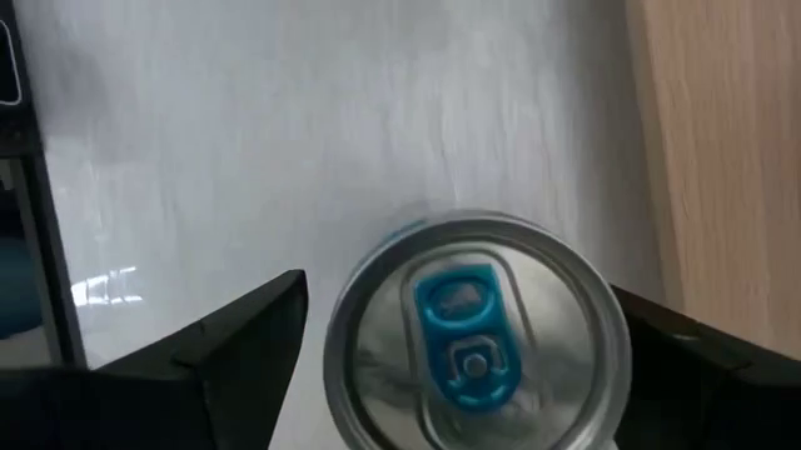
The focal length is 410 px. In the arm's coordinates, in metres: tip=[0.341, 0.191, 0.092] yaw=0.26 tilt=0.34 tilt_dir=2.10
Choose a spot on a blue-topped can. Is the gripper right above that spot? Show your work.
Blue-topped can: pixel (479, 354)
Spot straight below the gripper: (439, 293)
Offset right in the picture ≈ 0.007 m
Offset up in the picture ≈ -0.003 m
Picture right, in the arm's axes = (cos(yaw), sin(yaw)) = (cos(0.26), sin(0.26)) = (0.966, 0.257)
Picture up, in the arm's axes = (-sin(yaw), cos(yaw)) = (-0.257, 0.966)
Move = offset right × picture right + offset up × picture up = 0.007 × (0.966, 0.257) + (-0.003) × (-0.257, 0.966) = (0.008, -0.001) m
Goal = tip + move = (0.341, 0.191) + (0.008, -0.001) = (0.349, 0.190) m
Length of the move = √(0.008² + (-0.001)²) = 0.008 m
Lined up (within 0.02 m)? 0.008 < 0.02, so yes
